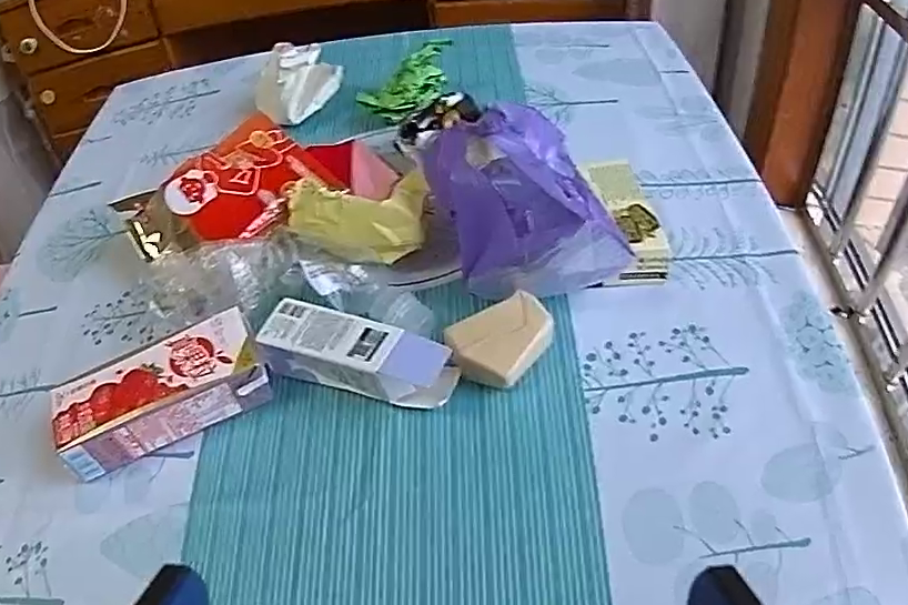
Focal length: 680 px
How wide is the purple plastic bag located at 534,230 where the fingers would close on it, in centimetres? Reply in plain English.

A gripper closing on the purple plastic bag located at 534,230 needs an opening of about 8.4cm.

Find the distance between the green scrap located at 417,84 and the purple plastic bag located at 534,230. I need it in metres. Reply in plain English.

Going straight from the green scrap located at 417,84 to the purple plastic bag located at 534,230 covers 0.246m.

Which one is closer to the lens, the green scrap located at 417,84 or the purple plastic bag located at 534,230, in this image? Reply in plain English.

Of the green scrap located at 417,84 and the purple plastic bag located at 534,230, the shallower in depth is the purple plastic bag.

